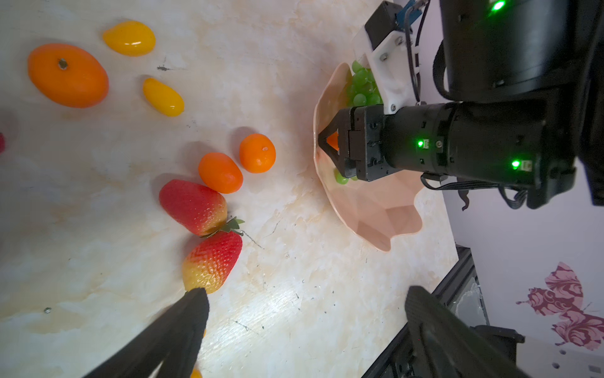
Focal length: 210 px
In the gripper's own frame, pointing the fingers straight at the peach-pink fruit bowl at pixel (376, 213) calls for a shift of 11.6 centimeters right and 10.6 centimeters down.
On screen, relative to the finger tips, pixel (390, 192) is higher.
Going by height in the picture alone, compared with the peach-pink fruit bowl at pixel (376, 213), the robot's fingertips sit lower.
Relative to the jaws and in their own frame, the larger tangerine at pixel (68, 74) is 16.8 centimeters left, 8.4 centimeters up and 10.4 centimeters forward.
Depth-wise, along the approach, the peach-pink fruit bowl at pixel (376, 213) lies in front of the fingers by 21.6 centimeters.
